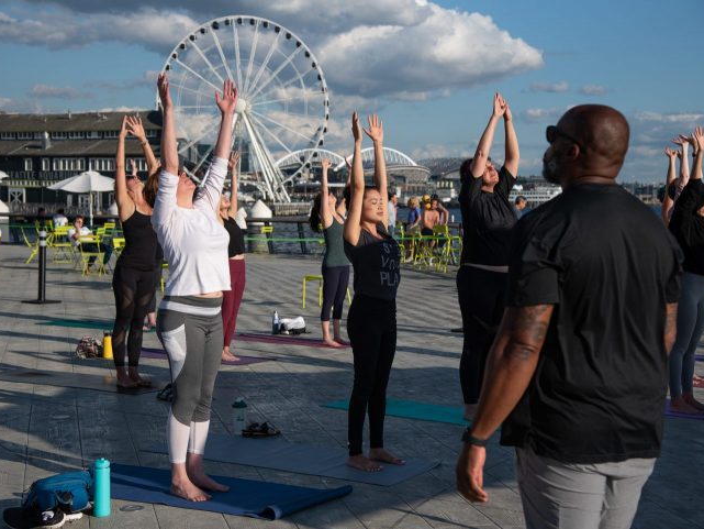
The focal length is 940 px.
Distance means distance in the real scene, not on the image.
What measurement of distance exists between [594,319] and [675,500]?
2.98 m

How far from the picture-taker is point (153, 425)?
6.84m

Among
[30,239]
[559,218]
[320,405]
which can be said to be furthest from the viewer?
[30,239]

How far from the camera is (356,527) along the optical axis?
183 inches

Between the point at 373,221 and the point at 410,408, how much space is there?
224cm

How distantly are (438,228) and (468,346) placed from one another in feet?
58.8

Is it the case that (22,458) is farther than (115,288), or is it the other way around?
(115,288)

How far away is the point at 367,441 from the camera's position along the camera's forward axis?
6.50 m

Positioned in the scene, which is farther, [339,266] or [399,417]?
[339,266]

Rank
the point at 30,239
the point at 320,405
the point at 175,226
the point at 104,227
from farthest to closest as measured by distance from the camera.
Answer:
the point at 30,239 > the point at 104,227 > the point at 320,405 > the point at 175,226

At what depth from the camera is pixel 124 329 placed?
7.92m

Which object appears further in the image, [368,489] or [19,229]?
[19,229]

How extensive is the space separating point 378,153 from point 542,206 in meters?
3.23

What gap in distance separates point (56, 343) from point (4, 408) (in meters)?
3.73

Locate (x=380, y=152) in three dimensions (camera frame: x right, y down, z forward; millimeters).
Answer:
(179, -702, 5863)

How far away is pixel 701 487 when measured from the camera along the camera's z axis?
545cm

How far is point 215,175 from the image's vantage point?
5.20m

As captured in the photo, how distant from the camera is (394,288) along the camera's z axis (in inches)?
226

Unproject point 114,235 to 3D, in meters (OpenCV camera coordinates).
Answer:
(-7.38, -0.89, 29.09)

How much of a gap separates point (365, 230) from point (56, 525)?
2483 mm

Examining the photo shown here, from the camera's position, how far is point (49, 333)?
39.2 feet

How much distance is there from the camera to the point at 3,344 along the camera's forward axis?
11.0m

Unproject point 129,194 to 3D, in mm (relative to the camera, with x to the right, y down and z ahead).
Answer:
(-1820, -574, 7636)
